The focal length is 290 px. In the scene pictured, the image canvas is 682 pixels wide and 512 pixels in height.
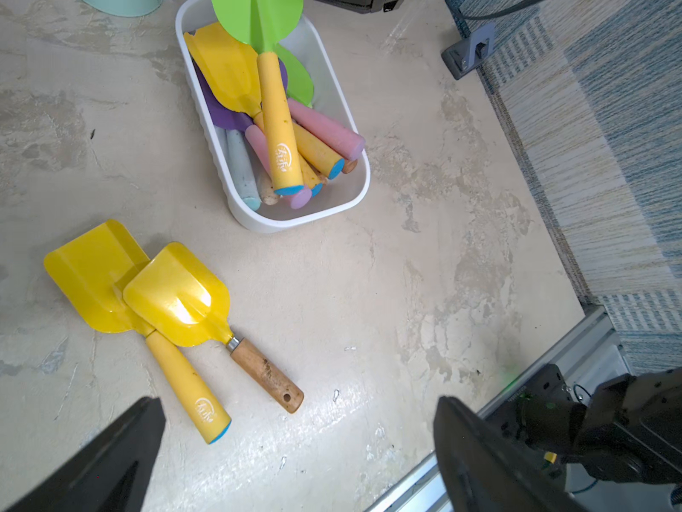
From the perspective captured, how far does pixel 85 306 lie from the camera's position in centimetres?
20.7

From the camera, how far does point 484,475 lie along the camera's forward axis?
0.081 m

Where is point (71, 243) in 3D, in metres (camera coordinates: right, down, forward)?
(-0.224, -0.009, 0.208)

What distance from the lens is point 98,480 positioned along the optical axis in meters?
0.057

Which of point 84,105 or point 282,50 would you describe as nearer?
point 84,105

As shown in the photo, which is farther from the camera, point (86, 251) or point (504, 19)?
point (504, 19)

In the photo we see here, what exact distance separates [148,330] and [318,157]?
0.225m

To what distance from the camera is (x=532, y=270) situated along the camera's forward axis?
546mm

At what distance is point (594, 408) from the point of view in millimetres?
376

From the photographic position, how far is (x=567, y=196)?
619 mm

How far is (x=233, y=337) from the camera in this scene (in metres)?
0.269

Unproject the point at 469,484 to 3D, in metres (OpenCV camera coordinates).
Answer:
(0.034, 0.058, 0.085)

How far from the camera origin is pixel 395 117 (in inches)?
18.48

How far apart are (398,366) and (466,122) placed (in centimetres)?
43.3

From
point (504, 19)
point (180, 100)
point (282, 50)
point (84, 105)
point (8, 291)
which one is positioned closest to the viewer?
point (8, 291)

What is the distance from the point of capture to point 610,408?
360mm

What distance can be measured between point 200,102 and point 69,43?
0.164m

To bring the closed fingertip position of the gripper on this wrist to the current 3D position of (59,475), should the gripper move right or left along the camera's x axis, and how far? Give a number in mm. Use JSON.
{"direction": "left", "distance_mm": 44}

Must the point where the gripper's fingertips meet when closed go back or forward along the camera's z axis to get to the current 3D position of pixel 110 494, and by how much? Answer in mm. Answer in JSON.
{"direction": "back", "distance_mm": 34}

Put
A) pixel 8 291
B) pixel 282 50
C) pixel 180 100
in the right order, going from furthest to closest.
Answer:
pixel 282 50, pixel 180 100, pixel 8 291

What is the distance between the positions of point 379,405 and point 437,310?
0.486 ft

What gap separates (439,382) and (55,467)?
1.297ft

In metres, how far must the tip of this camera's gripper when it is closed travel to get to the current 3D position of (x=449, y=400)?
0.049

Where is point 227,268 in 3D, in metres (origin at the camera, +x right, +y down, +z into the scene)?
(-0.122, 0.012, 0.289)

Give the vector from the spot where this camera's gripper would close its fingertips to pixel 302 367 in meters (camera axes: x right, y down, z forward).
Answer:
(-0.029, 0.064, 0.214)

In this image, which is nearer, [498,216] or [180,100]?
[180,100]

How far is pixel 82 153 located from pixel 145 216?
0.256 ft
